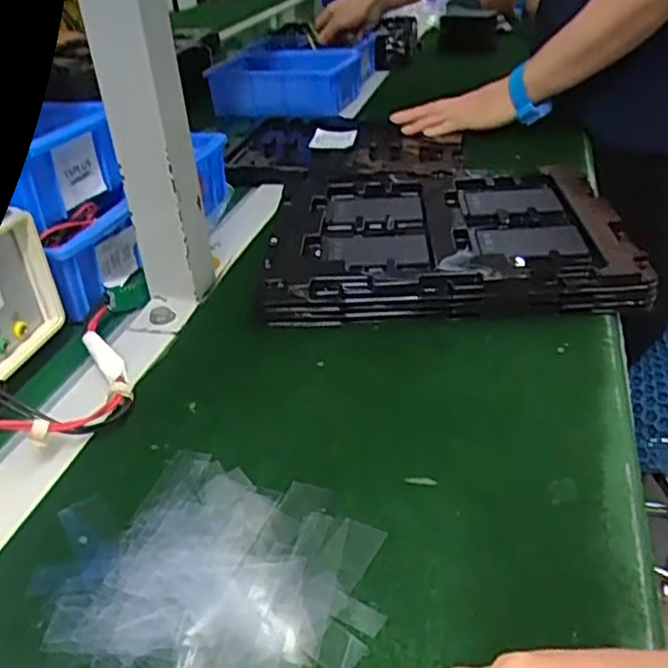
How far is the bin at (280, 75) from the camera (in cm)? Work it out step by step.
Edges: (205, 74), (374, 72)
Real span ≈ 24.3 cm
Apparent span = √((374 - 205)² + (74 - 72)²) = 169 px
Focal length ≈ 680 px
Depth = focal length · real span / apparent span = 680 · 24.3 / 169 = 97.8 cm
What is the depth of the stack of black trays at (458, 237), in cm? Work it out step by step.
Edges: (258, 290), (657, 277)
Real span ≈ 32.9 cm
Apparent span = √((657 - 258)² + (290 - 277)²) = 399 px
Depth = focal length · real span / apparent span = 680 · 32.9 / 399 = 56.1 cm
